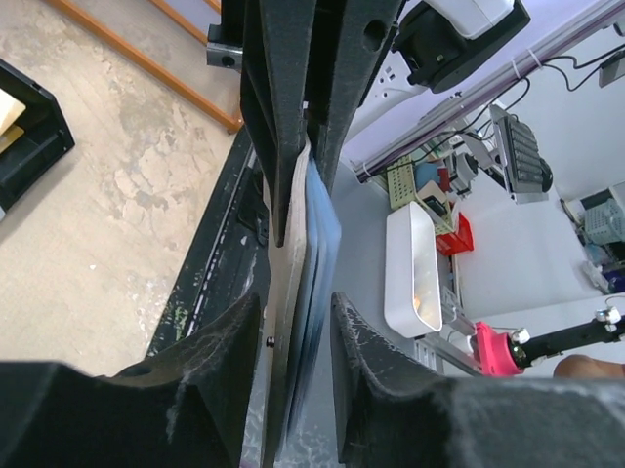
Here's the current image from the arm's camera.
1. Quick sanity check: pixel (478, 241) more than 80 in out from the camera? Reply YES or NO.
YES
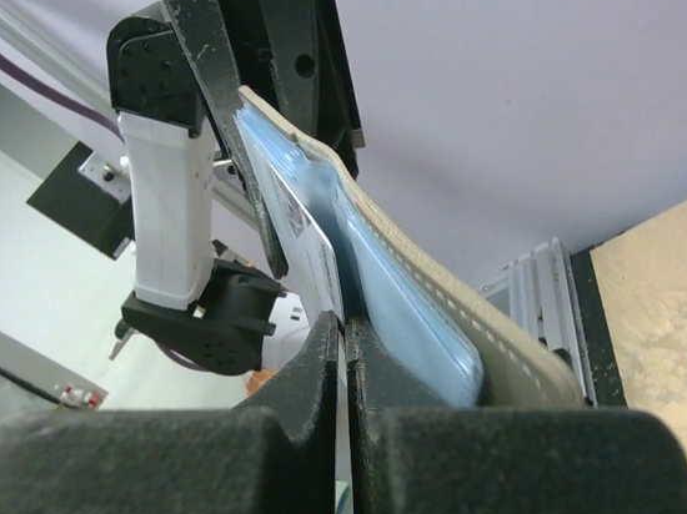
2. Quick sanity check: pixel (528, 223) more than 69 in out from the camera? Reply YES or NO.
NO
